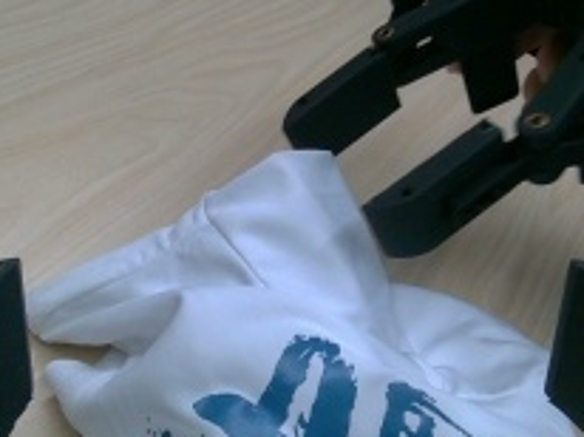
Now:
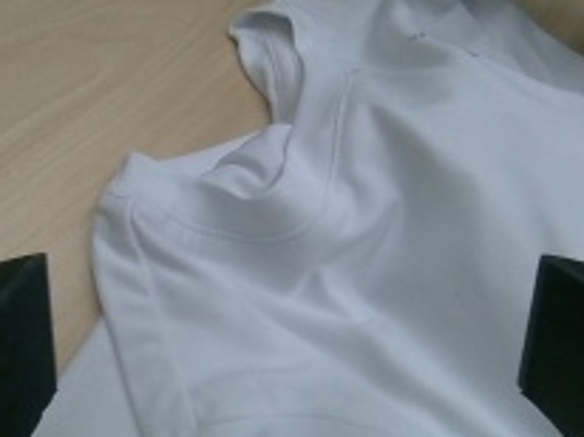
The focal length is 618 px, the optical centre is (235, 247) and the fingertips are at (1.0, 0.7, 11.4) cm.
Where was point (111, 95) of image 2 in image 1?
[168, 164]
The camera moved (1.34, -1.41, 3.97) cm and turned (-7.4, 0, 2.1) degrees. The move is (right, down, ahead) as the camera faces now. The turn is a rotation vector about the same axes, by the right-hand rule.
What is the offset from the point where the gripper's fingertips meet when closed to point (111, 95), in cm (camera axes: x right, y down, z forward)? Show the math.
Match in image 1: (168, 164)
Lens distortion: small
Without the rotation = (168, 164) rotated by (7.4, 0, -2.1) degrees = (162, 83)
Disparity in x = 162 − 111 = 51 px
Pixels from centre = 162 − 235 = -73 px
Depth = (focal length × move right − pixels from centre × move ahead) / disparity = (618 × 1.34 − (-73) × 3.97) / 51 = (828.12 − (-289.81)) / 51 = 1117.93 / 51 = 21.9 cm
Right of the camera = (x − centre x) × depth / focal length = (111 − 235) × 21.9 / 618 = -4.4 cm
Down from the camera = (y − centre y) × depth / focal length = (95 − 247) × 21.9 / 618 = -5.4 cm
From the fingertips = (right, down, depth) − fingertips = (-4.4, -5.4, 21.9) − (1.0, 0.7, 11.4) = (-5.4, -6.1, 10.5) cm
Is that point where the fingertips would close? no
